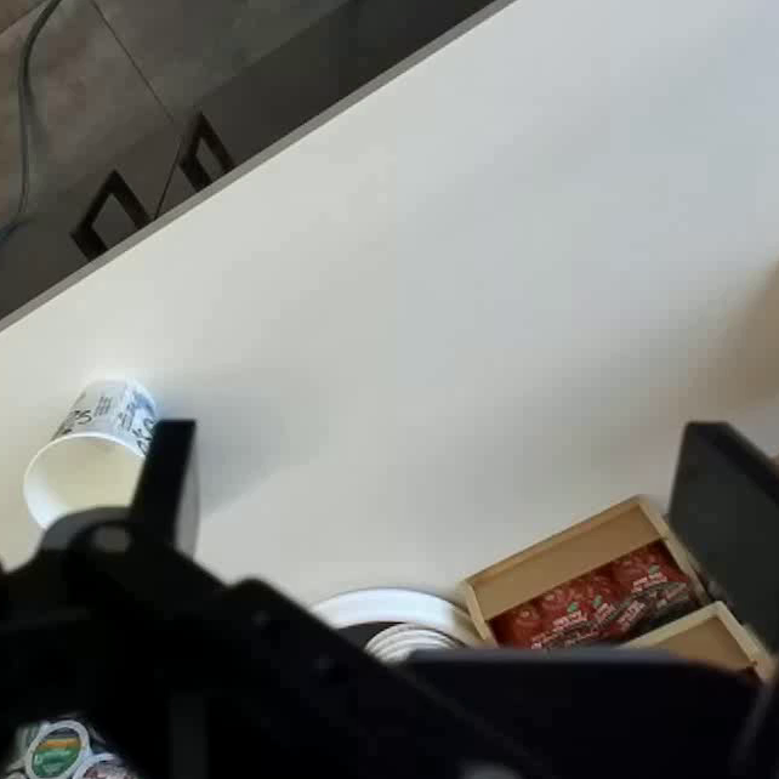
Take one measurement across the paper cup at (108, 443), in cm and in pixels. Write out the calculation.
Physical size: about 12.0 cm
Edges: (47, 526), (147, 392)
Size in the image = sqrt((147 - 47)^2 + (526 - 392)^2) = 167 px
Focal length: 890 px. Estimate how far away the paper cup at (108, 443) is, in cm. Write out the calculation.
Depth = focal length * physical size / size in the image = 890 * 12.0 / 167 = 64.0 cm
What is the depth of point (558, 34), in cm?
56.2
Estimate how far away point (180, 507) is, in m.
0.128
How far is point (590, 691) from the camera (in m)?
0.092
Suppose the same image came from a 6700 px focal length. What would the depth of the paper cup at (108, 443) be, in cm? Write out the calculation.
Depth = focal length * physical size / size in the image = 6700 * 12.0 / 167 = 481.4 cm
